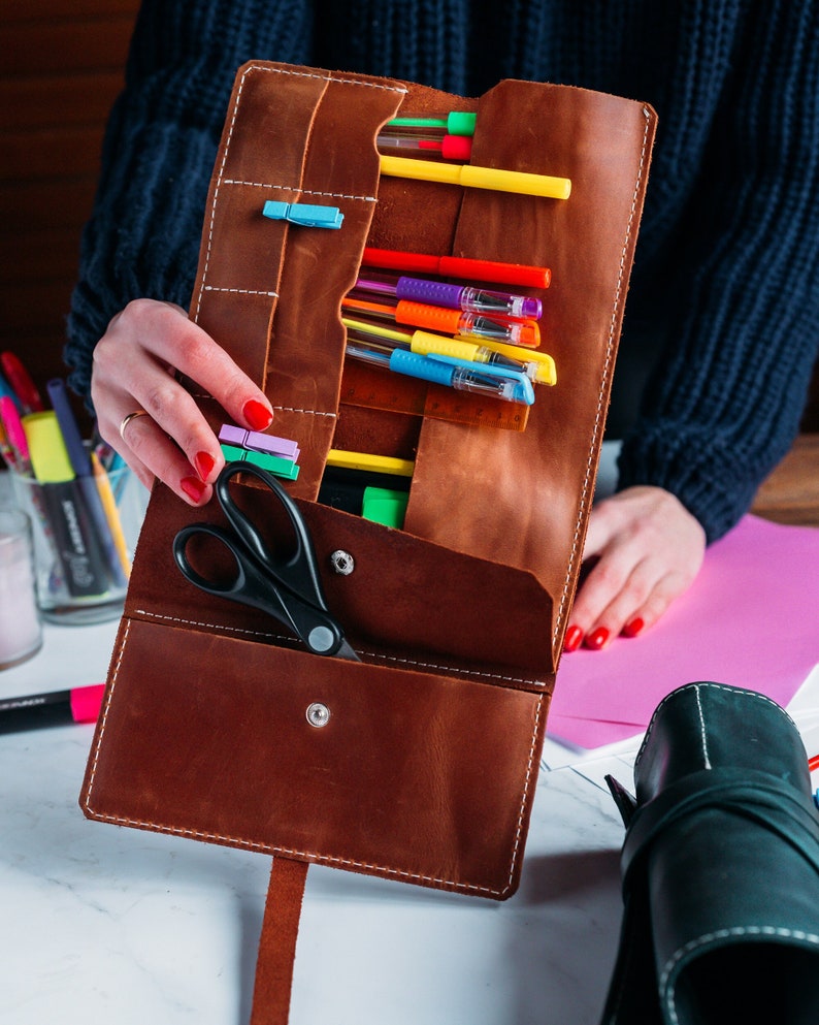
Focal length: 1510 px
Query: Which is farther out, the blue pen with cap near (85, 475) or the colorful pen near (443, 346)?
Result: blue pen with cap
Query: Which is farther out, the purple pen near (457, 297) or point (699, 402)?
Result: point (699, 402)
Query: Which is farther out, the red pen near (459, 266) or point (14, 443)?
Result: point (14, 443)
